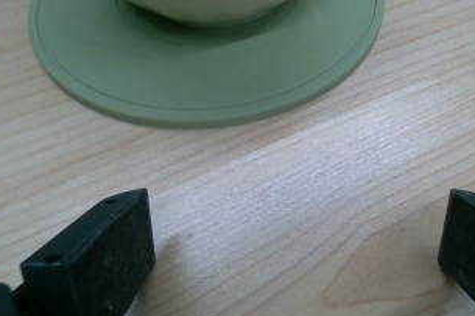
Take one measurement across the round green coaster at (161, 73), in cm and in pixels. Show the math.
Physical span ≈ 12.7 cm
Opposite edges: (41, 63), (358, 63)
Span in pixels = 358 − 41 = 317 px
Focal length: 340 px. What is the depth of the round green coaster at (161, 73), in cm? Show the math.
Distance from the camera = focal length × physical span ÷ span in pixels = 340 × 12.7 ÷ 317 = 13.6 cm
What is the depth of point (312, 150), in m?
0.12
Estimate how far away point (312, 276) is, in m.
0.10
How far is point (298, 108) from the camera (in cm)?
12.7
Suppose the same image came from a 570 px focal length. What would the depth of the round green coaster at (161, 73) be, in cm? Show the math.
Distance from the camera = focal length × physical span ÷ span in pixels = 570 × 12.7 ÷ 317 = 22.8 cm
